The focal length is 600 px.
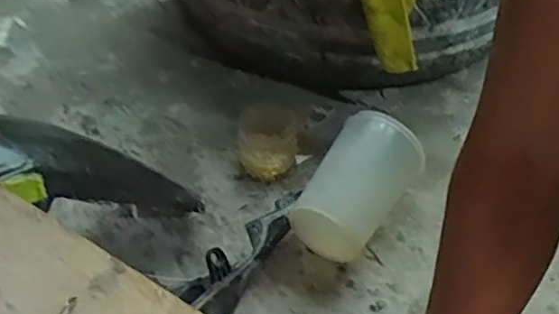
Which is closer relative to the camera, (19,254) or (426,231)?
(19,254)

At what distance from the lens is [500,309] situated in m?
0.398

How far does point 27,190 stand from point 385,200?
1.250 ft

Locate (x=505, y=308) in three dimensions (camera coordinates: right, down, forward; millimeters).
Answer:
(156, 105, 398)

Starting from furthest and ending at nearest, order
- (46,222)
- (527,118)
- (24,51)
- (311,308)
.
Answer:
1. (24,51)
2. (311,308)
3. (527,118)
4. (46,222)

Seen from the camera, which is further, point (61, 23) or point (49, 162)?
point (61, 23)

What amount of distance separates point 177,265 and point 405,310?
27.3cm

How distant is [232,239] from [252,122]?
171 mm

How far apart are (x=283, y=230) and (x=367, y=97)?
28.8cm

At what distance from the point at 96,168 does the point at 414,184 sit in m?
0.365

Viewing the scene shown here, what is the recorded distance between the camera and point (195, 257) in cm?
73.8

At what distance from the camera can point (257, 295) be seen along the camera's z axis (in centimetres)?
69.0

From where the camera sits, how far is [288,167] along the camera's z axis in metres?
0.813

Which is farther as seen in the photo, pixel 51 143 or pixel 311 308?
pixel 311 308

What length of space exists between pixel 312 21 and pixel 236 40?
144 mm

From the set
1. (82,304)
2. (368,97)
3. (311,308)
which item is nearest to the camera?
(82,304)

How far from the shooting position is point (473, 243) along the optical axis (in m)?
0.382

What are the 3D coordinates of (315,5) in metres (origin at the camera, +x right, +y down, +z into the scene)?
(0.050, -0.199, 0.809)

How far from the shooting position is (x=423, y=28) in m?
0.833

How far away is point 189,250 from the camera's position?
745 millimetres

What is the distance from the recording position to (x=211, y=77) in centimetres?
95.3

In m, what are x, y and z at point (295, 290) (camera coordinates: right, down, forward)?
(0.020, 0.155, 0.697)

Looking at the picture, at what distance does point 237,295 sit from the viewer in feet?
2.214
